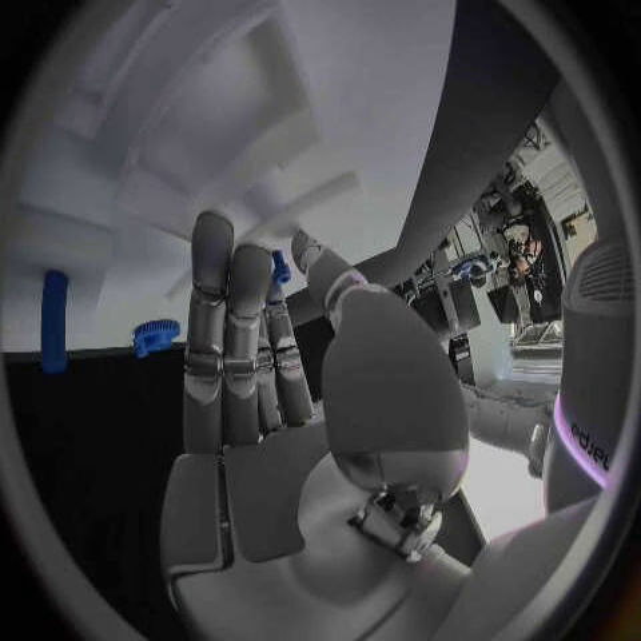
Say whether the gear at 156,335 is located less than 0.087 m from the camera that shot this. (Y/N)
N.

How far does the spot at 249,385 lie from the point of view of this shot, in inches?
Approx. 3.3 in.

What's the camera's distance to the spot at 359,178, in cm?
Approx. 9.6 cm.

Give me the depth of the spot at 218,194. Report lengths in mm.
Approx. 73 mm.

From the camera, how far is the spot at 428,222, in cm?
Approx. 19.3 cm.

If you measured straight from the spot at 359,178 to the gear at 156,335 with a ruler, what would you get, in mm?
Approx. 257 mm.

